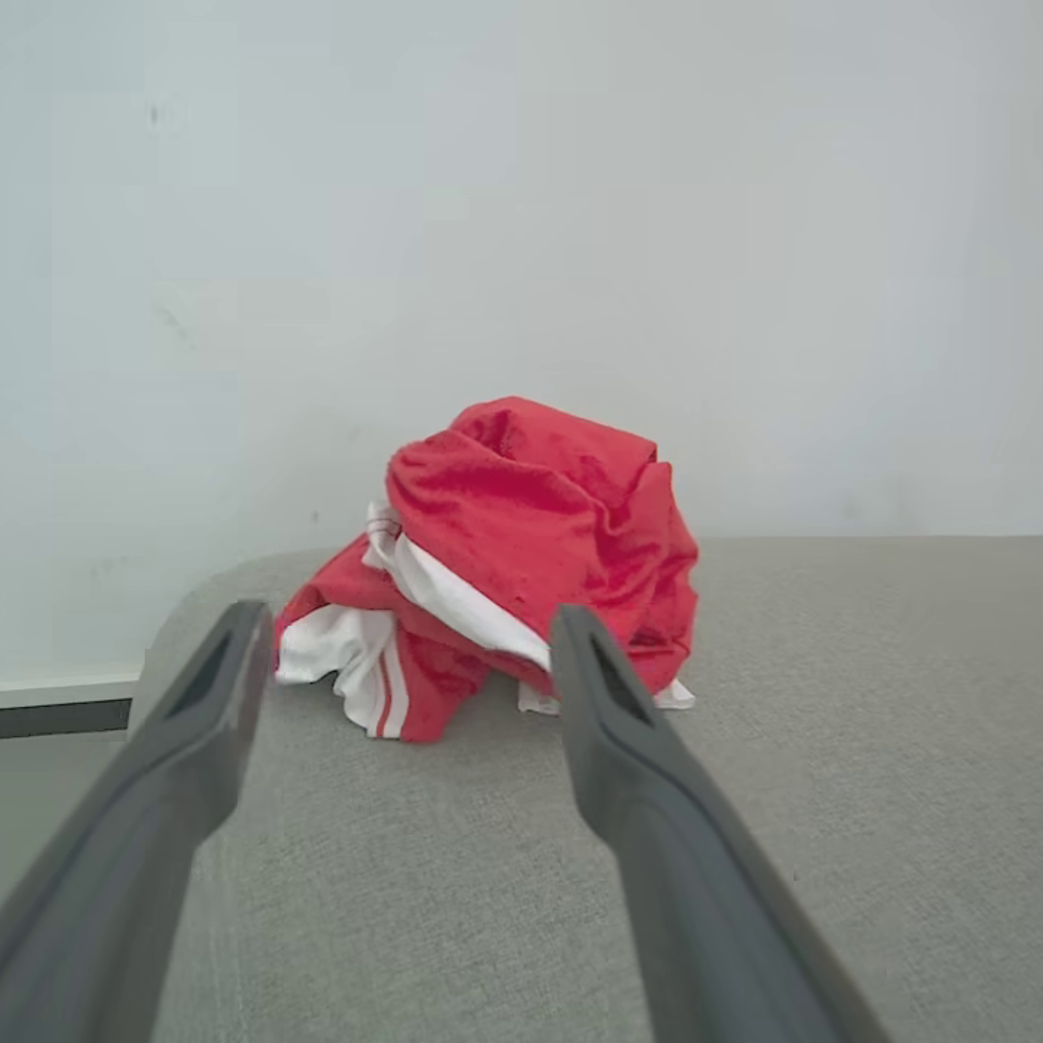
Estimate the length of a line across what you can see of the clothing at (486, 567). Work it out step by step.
Physical size ≈ 17.8 cm
Opposite edges: (297, 592), (694, 540)
Size in the image = √((694 − 297)² + (592 − 540)²) = 400 px
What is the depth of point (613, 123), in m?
0.61
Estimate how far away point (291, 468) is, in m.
0.69
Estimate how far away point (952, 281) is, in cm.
81.3
